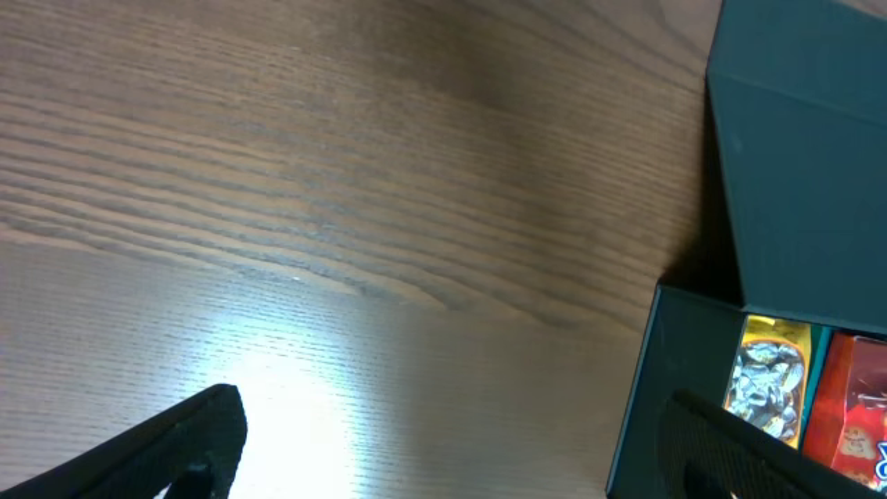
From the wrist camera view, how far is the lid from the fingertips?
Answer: about 0.422 meters
